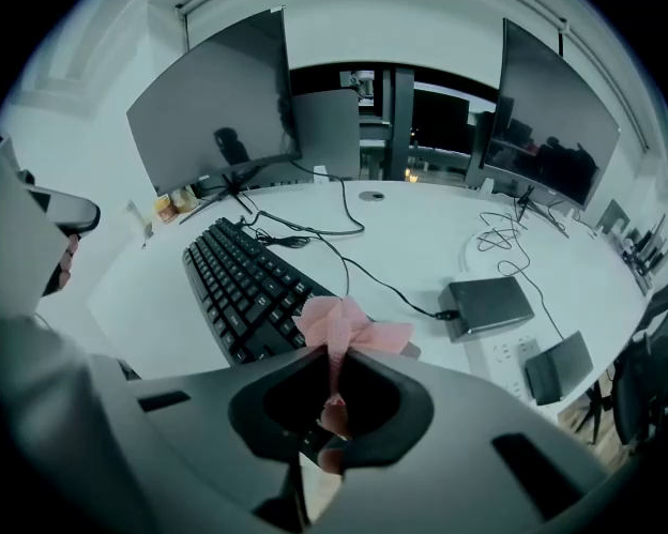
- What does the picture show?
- A gripper holds a crumpled pink cloth above a white desk with a black keyboard, two monitors and some cables.
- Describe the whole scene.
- A fisheye view shows a white desk with two monitors, a black keyboard, dark boxes and loose cables. In the foreground, a gripper holds a piece of pink cloth. Part of another gripper-like device is visible at the left edge, and there are chairs and more office space in the background.
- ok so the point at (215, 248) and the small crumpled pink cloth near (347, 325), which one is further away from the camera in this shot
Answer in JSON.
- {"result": "point at (215, 248)"}
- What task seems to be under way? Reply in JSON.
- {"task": "handling a pink cloth over a desk, possibly to wipe or tidy it"}
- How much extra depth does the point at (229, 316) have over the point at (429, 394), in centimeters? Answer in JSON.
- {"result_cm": 12.1}
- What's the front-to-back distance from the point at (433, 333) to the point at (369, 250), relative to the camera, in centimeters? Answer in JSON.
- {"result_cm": 9.7}
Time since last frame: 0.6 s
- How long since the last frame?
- It has been 0.6 s since the last frame.
